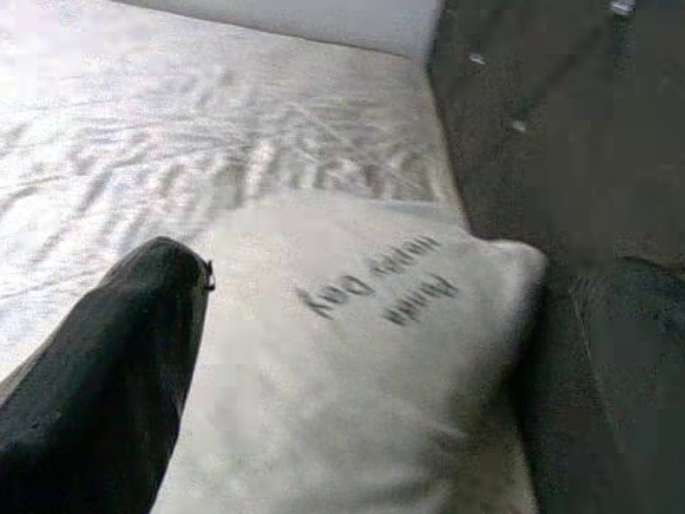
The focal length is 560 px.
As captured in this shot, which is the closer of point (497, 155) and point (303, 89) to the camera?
point (497, 155)

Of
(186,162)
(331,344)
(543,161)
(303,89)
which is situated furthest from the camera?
(303,89)

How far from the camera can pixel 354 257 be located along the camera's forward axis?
0.445 metres

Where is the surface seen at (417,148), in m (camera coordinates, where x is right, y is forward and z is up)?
(0.124, 0.937, 0.179)

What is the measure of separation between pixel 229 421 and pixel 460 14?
0.896 meters

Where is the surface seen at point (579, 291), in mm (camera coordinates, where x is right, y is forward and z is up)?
(43, 103, -6)

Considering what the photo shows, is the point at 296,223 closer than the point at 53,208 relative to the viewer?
Yes

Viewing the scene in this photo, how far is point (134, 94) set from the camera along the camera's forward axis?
0.920 metres

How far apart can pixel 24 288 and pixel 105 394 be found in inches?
23.22

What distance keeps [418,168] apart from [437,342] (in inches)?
20.72

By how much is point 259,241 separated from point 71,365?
391 millimetres

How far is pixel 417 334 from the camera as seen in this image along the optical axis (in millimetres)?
401

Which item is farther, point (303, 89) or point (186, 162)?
point (303, 89)

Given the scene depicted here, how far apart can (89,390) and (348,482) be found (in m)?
0.274

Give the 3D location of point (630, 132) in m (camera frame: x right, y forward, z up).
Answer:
(0.218, 0.424, 0.094)

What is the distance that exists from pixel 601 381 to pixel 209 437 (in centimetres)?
25.0

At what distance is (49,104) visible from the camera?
33.55 inches

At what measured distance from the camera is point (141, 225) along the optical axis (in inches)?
26.83

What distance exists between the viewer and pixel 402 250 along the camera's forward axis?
0.465 meters

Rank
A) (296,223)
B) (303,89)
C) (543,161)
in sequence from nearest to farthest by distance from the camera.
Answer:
(296,223), (543,161), (303,89)

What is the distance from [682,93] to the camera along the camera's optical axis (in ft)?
1.220

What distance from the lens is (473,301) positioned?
0.452 meters

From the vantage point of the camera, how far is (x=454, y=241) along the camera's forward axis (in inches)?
19.55
